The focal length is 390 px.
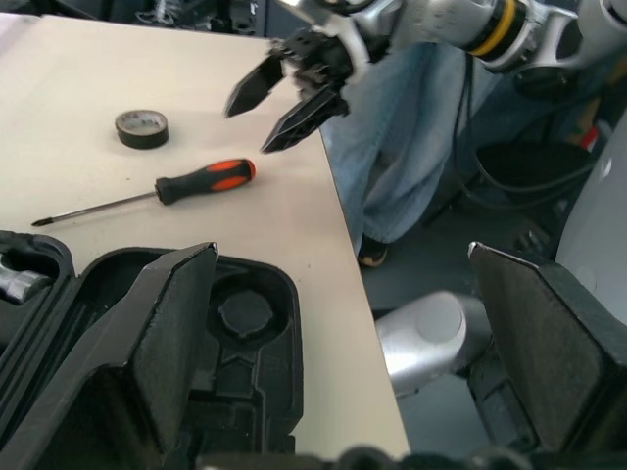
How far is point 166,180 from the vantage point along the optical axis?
33.6 centimetres

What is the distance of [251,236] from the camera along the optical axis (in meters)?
0.331

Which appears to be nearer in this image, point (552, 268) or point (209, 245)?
point (552, 268)

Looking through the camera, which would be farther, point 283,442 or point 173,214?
point 173,214

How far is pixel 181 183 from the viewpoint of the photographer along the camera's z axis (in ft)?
1.116

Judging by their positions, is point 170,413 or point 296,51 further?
point 296,51

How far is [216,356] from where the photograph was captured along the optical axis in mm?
225

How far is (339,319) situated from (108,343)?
0.768 feet

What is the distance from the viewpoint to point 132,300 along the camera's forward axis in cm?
7.0

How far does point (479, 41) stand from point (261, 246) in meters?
0.272

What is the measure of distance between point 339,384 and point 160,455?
0.194 meters

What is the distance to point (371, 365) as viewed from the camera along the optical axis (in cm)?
26.4

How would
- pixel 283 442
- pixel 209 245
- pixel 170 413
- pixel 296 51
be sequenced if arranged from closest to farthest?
pixel 170 413, pixel 209 245, pixel 283 442, pixel 296 51

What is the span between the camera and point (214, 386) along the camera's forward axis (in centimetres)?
21.8

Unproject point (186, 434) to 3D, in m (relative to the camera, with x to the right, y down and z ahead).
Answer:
(-0.064, 0.100, 0.195)

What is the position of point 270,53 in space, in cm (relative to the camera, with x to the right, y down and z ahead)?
(-3.8, -16.7, 35.1)

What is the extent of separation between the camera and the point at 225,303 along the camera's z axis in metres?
0.258

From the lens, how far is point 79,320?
231 millimetres

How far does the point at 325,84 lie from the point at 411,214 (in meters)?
0.930

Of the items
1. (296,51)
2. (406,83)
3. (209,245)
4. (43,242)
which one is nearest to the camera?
(209,245)

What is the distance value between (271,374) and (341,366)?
58 mm

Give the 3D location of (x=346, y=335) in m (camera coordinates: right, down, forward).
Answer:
(0.024, 0.070, 0.277)

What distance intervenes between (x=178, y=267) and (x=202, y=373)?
0.159 meters
